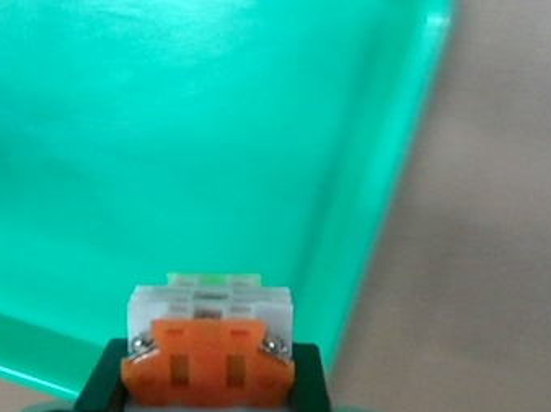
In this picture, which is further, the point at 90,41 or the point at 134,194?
the point at 134,194

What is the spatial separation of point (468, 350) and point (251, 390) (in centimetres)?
20.9

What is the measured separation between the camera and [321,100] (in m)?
0.28

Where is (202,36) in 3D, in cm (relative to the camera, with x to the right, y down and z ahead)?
(-3.2, -7.6, 27.6)

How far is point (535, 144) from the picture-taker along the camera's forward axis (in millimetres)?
279

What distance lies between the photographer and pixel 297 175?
0.29 meters

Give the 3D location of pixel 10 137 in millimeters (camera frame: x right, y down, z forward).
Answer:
(-130, -34, 302)

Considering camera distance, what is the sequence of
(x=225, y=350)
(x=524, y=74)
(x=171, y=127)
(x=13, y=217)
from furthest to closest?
(x=13, y=217)
(x=171, y=127)
(x=524, y=74)
(x=225, y=350)

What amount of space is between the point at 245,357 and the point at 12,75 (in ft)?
0.72

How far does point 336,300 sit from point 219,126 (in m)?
0.10

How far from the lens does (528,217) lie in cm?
29.0

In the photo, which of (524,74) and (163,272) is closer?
(524,74)

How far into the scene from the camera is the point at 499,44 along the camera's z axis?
0.874 ft

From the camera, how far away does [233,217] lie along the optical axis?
304mm

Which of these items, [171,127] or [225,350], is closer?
[225,350]

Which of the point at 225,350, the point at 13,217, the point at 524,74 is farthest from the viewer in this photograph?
the point at 13,217

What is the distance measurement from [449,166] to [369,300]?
0.249ft

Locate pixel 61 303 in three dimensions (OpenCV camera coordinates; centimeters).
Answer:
(-11.3, 5.1, 33.2)

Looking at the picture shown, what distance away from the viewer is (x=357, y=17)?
0.870 ft

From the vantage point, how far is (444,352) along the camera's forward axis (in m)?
0.32

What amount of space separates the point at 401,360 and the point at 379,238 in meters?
0.07

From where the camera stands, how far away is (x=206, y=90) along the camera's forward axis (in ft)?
0.93

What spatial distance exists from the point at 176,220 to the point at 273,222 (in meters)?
0.05
